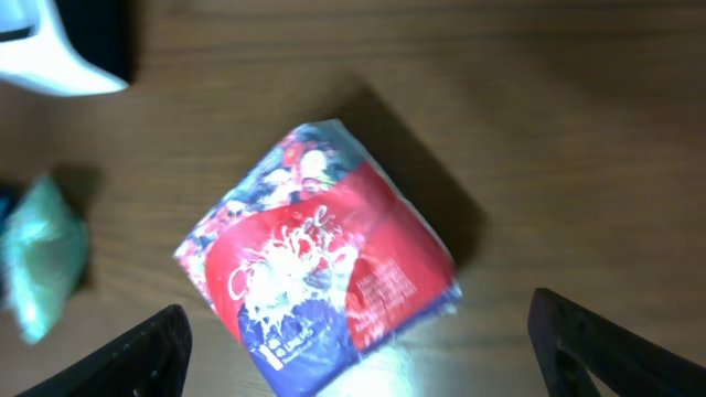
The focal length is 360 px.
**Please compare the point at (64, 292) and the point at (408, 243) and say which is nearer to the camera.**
the point at (408, 243)

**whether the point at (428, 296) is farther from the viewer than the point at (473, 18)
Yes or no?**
no

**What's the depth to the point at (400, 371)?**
roughly 9.3 inches

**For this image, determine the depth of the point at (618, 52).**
roughly 7.5 inches

